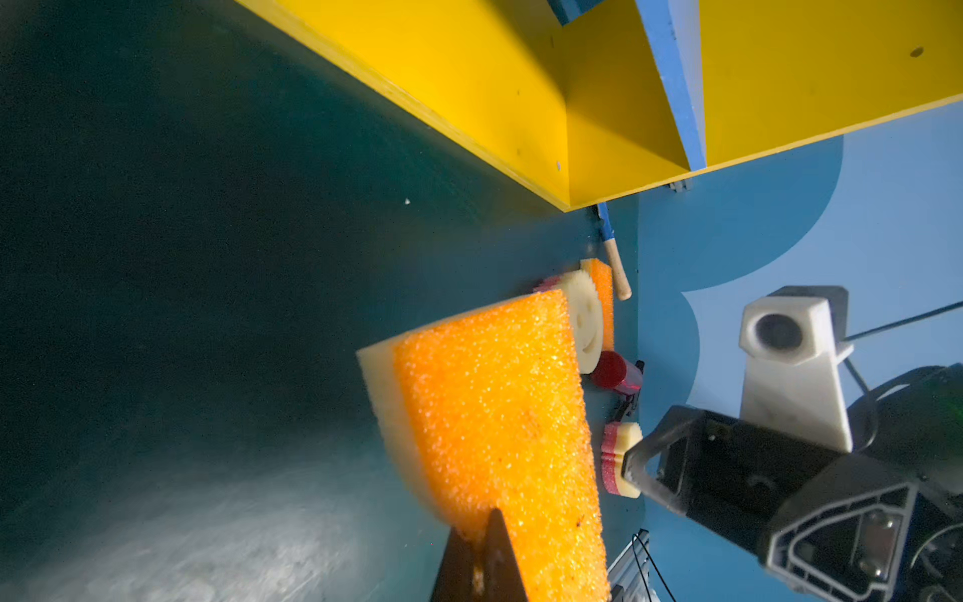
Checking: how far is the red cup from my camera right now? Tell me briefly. The depth is 43.5 centimetres.
